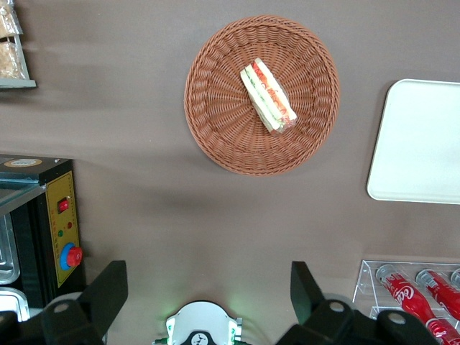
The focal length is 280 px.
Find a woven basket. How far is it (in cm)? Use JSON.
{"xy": [215, 86], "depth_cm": 55.7}
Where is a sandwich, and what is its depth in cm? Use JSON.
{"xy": [267, 95], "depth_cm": 48.4}
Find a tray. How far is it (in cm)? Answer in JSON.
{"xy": [417, 143], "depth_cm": 61.1}
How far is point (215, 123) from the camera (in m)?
0.579
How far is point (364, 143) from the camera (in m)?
0.610
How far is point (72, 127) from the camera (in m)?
0.586
